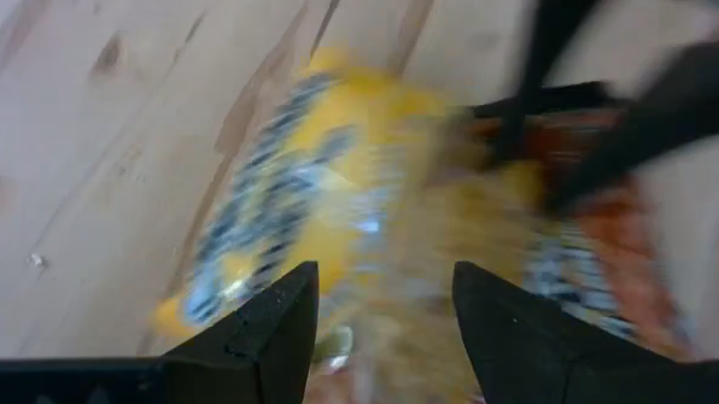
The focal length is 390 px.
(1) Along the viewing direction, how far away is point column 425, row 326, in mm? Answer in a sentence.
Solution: Along the camera's viewing axis, point column 425, row 326 is 111 mm out.
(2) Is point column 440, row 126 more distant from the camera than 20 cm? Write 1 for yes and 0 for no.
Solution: 0
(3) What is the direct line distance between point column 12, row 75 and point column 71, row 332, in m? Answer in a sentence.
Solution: Point column 12, row 75 and point column 71, row 332 are 0.11 m apart.
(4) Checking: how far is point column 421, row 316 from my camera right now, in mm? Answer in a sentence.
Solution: From the lens, point column 421, row 316 is about 111 mm away.
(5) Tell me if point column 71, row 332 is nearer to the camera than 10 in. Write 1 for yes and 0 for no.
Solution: 1
